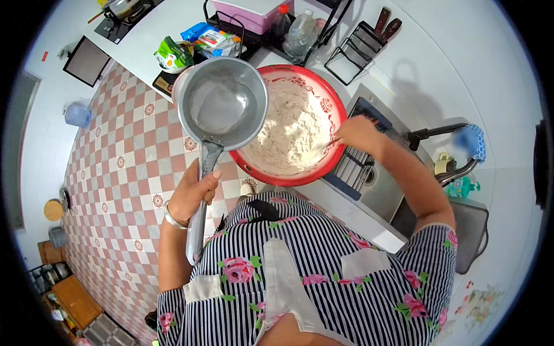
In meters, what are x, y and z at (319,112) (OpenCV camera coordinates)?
(0.139, -0.170, 0.563)

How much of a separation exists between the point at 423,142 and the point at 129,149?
2.715m

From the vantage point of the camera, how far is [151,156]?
130.8 centimetres

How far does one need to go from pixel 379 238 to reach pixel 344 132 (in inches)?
20.74

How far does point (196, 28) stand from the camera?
433 millimetres

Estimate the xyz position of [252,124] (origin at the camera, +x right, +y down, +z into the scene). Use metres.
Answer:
(-0.059, -0.092, 0.405)

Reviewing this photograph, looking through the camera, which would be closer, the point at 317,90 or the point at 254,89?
the point at 254,89

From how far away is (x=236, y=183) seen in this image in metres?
1.364

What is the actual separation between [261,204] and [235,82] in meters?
0.303

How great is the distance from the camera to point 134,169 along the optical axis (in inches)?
50.03

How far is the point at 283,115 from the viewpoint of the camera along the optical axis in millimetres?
552

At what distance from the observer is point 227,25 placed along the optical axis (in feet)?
1.863

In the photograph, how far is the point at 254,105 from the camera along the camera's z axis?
402 millimetres

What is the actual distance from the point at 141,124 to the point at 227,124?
5.012ft

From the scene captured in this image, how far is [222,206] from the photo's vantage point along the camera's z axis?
1331 millimetres

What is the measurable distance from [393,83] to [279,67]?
1.674 feet

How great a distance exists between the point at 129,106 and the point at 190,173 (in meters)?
1.849

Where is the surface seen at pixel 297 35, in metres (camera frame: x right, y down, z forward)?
(0.062, -0.406, 0.454)

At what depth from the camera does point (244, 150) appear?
52.6cm
